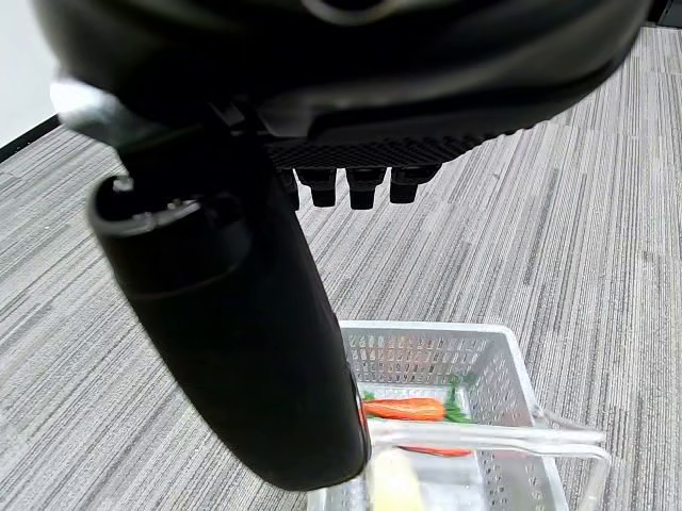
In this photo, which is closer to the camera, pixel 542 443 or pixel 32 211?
pixel 542 443

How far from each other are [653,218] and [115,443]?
1363 mm

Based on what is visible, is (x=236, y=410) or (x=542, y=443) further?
(x=542, y=443)

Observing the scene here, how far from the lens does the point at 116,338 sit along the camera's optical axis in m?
0.808

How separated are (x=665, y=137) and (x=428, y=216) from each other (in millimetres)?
821

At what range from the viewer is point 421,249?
86.5 cm

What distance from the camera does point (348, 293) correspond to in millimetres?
809

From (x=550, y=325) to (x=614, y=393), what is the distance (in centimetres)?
15.8

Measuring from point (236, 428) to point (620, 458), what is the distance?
2.333 ft

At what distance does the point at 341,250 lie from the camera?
903 mm

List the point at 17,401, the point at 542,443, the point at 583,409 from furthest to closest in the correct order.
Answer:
the point at 17,401 > the point at 583,409 > the point at 542,443

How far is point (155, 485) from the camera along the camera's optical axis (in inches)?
22.72

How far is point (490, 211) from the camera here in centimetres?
92.0

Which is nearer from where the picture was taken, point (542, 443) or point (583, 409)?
point (542, 443)

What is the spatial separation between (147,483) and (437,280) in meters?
0.724

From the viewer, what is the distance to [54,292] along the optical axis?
95.9cm

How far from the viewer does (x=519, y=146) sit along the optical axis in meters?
1.090

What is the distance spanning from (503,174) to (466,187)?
0.433 feet

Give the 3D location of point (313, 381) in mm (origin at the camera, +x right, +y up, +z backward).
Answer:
(-7, -30, -83)

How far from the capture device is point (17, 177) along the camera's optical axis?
4.688ft

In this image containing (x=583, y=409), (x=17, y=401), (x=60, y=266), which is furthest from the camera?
(x=60, y=266)

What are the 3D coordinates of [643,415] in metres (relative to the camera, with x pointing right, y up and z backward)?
(0.532, -0.263, -0.557)

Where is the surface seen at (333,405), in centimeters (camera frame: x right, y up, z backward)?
(-0.2, -4.0, -9.2)
